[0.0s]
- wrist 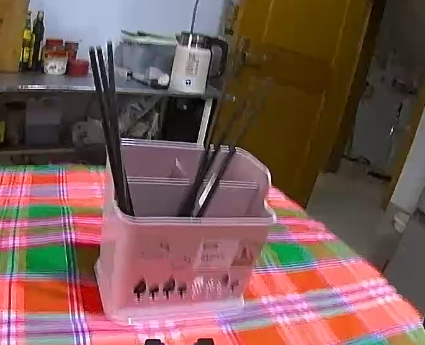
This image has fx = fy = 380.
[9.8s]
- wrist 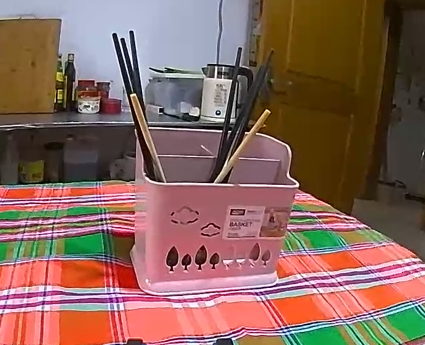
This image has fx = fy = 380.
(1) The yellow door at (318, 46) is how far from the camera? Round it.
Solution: 182 centimeters
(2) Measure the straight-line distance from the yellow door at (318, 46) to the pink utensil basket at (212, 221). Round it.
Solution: 172 centimeters
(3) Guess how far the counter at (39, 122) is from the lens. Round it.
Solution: 129 centimeters
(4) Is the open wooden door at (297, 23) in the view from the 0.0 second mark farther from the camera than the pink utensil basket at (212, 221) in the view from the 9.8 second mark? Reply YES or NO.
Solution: YES
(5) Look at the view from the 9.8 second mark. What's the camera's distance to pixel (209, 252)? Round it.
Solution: 36 centimeters
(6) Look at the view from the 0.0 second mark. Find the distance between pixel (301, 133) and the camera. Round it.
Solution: 209 centimeters
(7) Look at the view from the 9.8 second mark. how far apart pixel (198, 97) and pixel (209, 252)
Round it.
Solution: 144 centimeters
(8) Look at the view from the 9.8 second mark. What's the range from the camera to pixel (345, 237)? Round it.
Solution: 51 centimeters
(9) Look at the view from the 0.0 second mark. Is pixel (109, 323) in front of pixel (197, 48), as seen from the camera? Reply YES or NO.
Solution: YES
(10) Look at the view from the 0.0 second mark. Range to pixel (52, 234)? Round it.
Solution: 41 centimeters
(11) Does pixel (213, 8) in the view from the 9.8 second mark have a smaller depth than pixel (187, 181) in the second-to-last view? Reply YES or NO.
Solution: NO
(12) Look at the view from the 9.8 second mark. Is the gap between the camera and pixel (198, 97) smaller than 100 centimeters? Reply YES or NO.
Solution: NO
